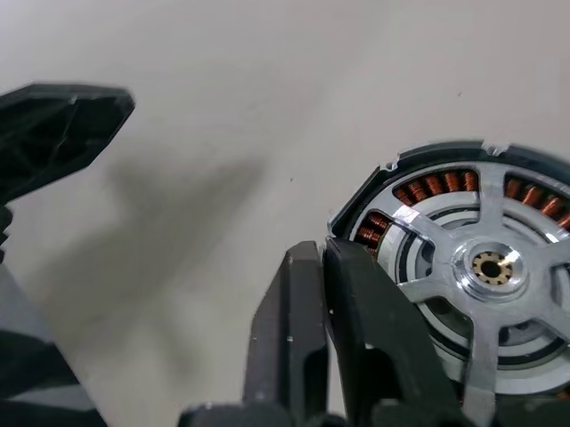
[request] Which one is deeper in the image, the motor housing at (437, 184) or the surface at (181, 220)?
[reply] the surface at (181, 220)
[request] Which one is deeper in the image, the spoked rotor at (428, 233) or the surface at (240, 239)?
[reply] the surface at (240, 239)
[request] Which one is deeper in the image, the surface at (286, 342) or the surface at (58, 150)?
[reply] the surface at (58, 150)
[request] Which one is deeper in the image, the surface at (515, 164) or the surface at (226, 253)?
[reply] the surface at (226, 253)
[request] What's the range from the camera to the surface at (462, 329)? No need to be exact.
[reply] 4 inches
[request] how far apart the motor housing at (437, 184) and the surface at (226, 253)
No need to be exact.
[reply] 4 inches
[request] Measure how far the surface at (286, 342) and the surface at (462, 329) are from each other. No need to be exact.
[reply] 2 inches
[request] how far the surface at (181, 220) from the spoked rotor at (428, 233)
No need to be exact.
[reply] 5 inches
